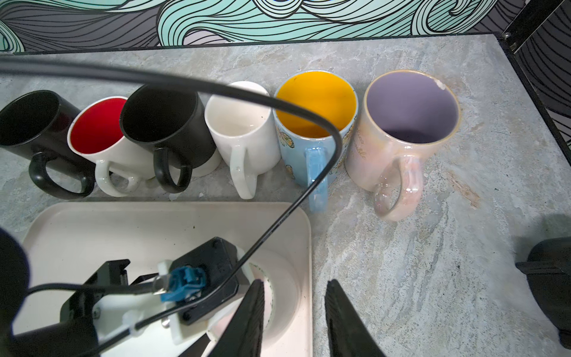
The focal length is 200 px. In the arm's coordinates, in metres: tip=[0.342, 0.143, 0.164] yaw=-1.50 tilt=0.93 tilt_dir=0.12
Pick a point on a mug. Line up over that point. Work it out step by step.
Mug: at (284, 296)
Where the gripper would land: (299, 284)
Error right in the picture ≈ -0.017 m
Error up in the picture ≈ -0.012 m
Picture right, in the arm's axes = (cos(yaw), sin(yaw)) = (cos(-1.50), sin(-1.50)) = (0.071, -0.997)
Picture up, in the arm's axes = (-sin(yaw), cos(yaw)) = (0.997, 0.071)
Move = error right · picture right + error up · picture up = -0.017 · (0.071, -0.997) + (-0.012) · (0.997, 0.071) = (-0.013, 0.016) m
New position = tip + move = (0.342, 0.143) + (-0.013, 0.016) = (0.329, 0.159) m
Length of the move = √((-0.013)² + 0.016²) = 0.021 m
Already lined up (within 0.02 m)? 0.021 ≥ 0.02, so no
